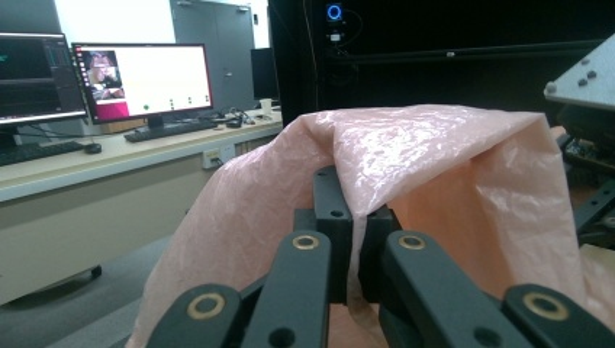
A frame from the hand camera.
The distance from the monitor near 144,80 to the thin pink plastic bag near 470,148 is 1.72 m.
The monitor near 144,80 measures 0.35 m across.
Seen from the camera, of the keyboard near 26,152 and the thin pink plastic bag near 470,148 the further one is the keyboard.
